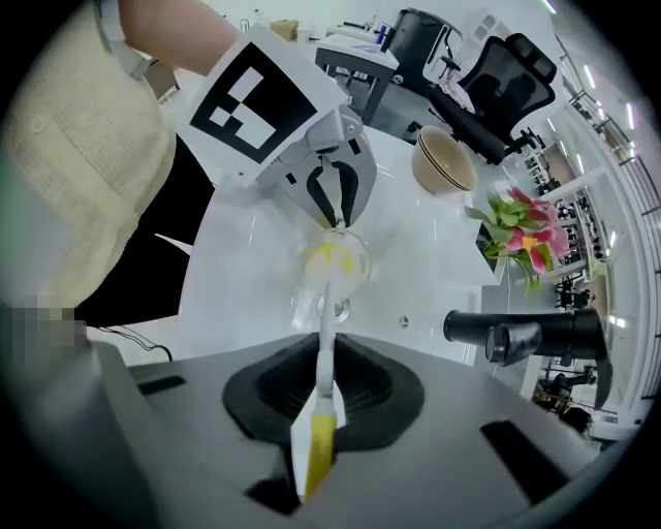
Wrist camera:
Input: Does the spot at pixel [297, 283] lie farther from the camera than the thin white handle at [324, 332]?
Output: yes
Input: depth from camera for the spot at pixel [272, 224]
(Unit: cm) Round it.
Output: 17
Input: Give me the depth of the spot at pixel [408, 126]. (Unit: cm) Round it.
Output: 96
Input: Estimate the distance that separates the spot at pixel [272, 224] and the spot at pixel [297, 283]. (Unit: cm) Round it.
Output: 7
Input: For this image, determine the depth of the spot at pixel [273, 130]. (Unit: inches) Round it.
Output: 3
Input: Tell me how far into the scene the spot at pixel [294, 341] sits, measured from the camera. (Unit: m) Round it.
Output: 0.09
